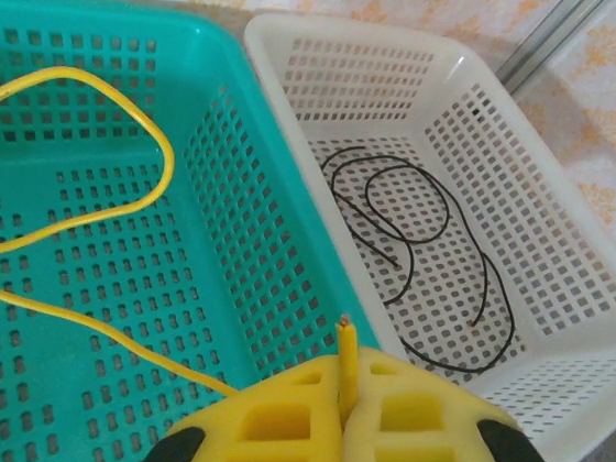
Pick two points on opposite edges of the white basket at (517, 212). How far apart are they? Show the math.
True size ≈ 35.6 cm
Edges: (309, 16), (599, 442)
Apparent size = √((599 - 309)² + (442 - 16)²) = 515 px
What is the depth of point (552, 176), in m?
0.397
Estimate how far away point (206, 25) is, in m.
0.289
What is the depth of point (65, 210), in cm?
28.7
